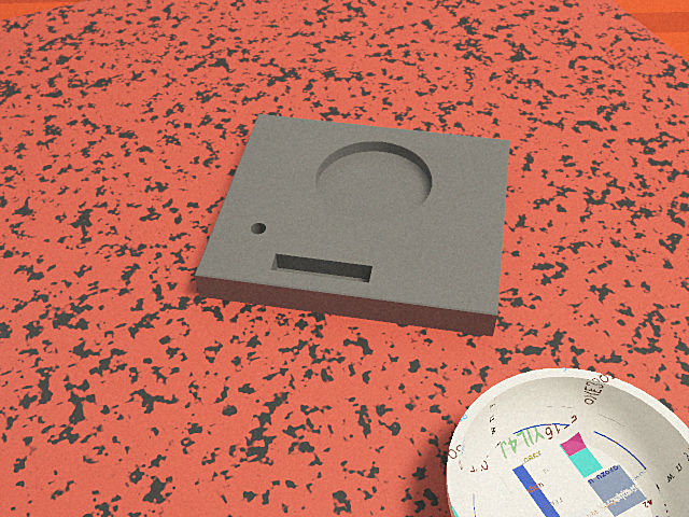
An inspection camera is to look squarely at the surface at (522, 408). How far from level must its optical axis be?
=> 26 degrees
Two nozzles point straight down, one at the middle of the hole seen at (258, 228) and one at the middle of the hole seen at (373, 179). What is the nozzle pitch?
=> 4.9 cm
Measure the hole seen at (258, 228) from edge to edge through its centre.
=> 0.6 cm
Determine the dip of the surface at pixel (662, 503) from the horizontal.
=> 45 degrees
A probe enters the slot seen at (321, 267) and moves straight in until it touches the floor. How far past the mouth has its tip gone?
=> 0.8 cm
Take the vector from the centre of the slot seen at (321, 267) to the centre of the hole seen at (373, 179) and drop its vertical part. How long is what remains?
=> 4.8 cm
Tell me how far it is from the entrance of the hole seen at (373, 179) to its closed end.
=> 0.5 cm
